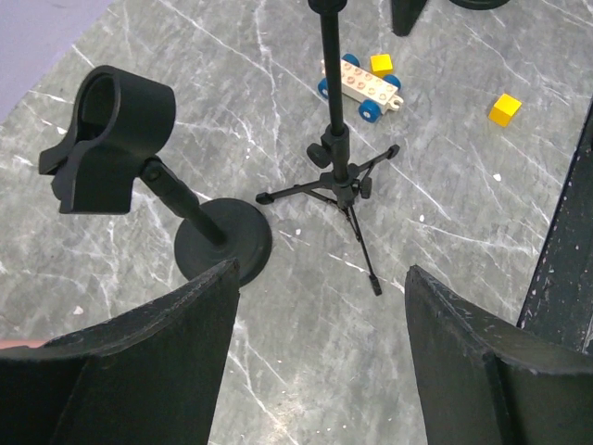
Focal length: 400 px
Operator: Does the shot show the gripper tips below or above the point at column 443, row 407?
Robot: above
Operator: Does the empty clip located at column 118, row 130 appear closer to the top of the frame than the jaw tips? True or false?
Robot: true
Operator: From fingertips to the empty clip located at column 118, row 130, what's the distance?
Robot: approx. 161 millimeters
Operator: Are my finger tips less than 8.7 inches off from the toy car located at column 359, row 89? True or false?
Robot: false
